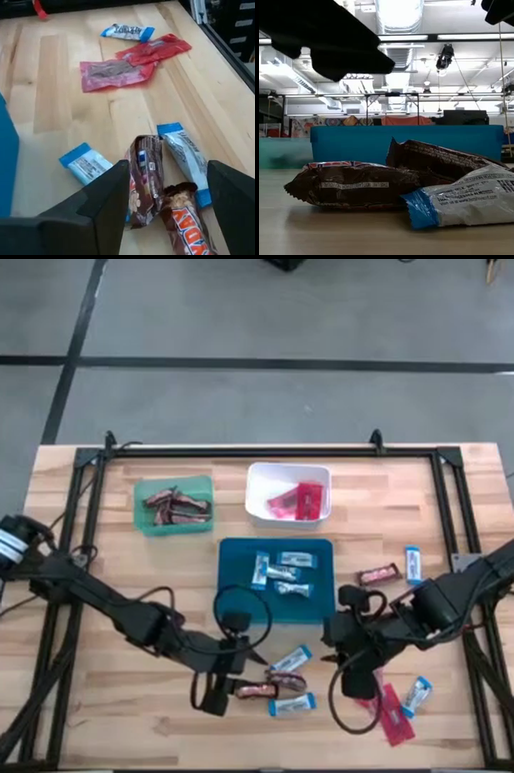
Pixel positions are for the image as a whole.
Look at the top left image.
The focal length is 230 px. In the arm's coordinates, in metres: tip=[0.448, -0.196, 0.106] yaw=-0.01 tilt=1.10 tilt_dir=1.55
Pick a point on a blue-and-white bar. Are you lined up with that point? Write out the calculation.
Blue-and-white bar: pixel (185, 156)
Going straight down, the gripper lands at: (158, 239)
Gap right in the image ≈ 0.025 m
Gap up in the image ≈ 0.064 m
Image right, in the arm's axes = (cos(yaw), sin(yaw)) = (cos(-0.01), sin(-0.01)) = (1.000, -0.010)
Image up, in the arm's axes = (-sin(yaw), cos(yaw)) = (0.010, 1.000)
Move = gap right · image right + gap up · image up = 0.025 · (1.000, -0.010) + 0.064 · (0.010, 1.000) = (0.026, 0.064) m
Target = tip + move = (0.448, -0.196) + (0.026, 0.064) = (0.474, -0.132) m
Length of the move = √(0.026² + 0.064²) = 0.069 m
Lined up (within 0.02 m)? 0.069 ≥ 0.02, so no
